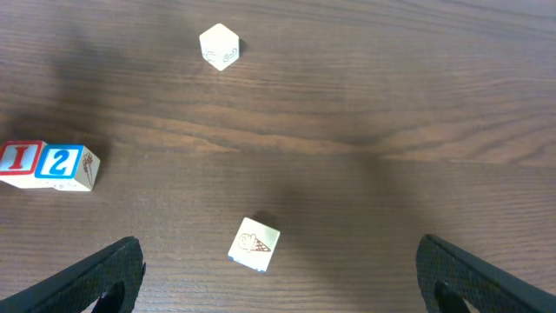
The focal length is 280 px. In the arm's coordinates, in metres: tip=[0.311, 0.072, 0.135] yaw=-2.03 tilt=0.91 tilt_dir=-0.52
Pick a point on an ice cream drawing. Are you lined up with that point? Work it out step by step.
Ice cream drawing: at (249, 243)
Where the gripper would land if it went straight down: (260, 283)
Gap right in the image ≈ -0.009 m
Gap up in the image ≈ 0.026 m
Image right, in the arm's axes = (cos(yaw), sin(yaw)) = (cos(-2.03), sin(-2.03)) = (-0.443, -0.896)
Image up, in the arm's axes = (-sin(yaw), cos(yaw)) = (0.896, -0.443)
Move = gap right × image right + gap up × image up = -0.009 × (-0.443, -0.896) + 0.026 × (0.896, -0.443) = (0.027, -0.003) m
New position = tip + move = (0.311, 0.072) + (0.027, -0.003) = (0.338, 0.069) m
Length of the move = √(0.027² + (-0.003)²) = 0.027 m
Lined up (within 0.02 m)? 0.027 ≥ 0.02, so no
